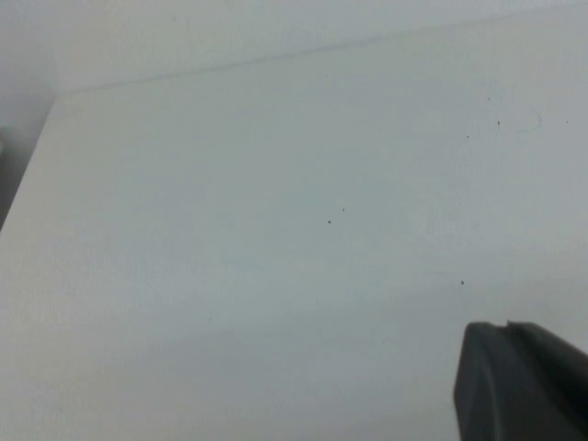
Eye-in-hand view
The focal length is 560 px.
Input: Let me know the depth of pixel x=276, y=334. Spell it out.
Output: thirty centimetres
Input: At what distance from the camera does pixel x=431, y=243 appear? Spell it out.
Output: thirty-four centimetres
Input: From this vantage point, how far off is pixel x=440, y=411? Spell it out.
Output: twenty-six centimetres
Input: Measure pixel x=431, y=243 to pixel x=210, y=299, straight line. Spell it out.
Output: fourteen centimetres
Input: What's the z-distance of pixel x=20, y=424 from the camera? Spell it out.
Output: twenty-eight centimetres
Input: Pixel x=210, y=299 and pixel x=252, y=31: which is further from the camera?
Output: pixel x=252, y=31
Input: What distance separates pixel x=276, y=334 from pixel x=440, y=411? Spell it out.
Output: nine centimetres
